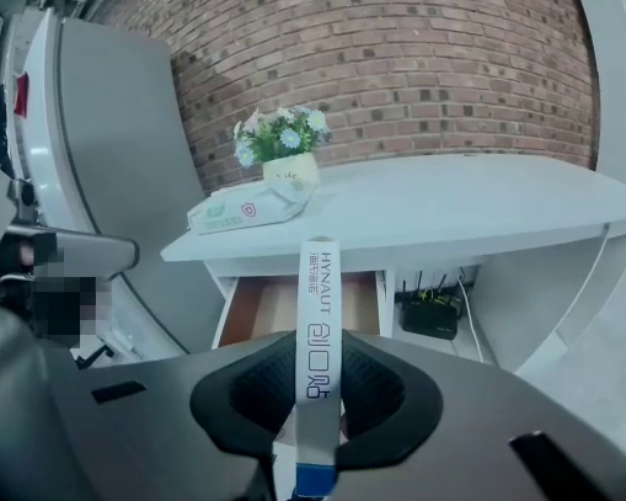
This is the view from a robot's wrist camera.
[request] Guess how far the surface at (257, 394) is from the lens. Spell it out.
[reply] Seven centimetres
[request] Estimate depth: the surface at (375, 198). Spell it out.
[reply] Twenty-six centimetres
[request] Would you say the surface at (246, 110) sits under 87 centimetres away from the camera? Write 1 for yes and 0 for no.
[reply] 1
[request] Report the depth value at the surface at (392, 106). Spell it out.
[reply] Fifty-two centimetres
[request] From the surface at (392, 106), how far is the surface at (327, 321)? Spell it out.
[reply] Seventy-five centimetres
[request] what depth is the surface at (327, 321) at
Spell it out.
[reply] Nine centimetres
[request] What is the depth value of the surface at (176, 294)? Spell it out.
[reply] Sixty-one centimetres
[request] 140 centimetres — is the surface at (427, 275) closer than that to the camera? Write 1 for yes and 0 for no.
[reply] 1
